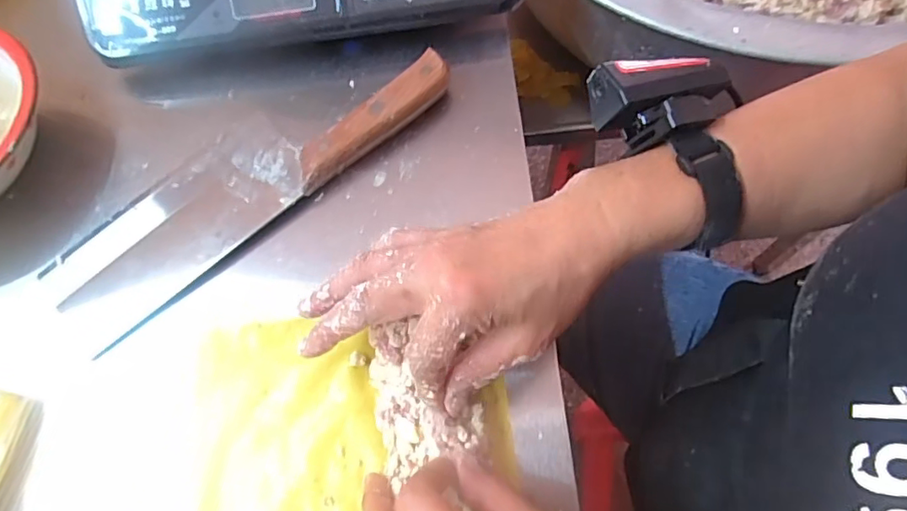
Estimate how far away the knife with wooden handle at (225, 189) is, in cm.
37.9
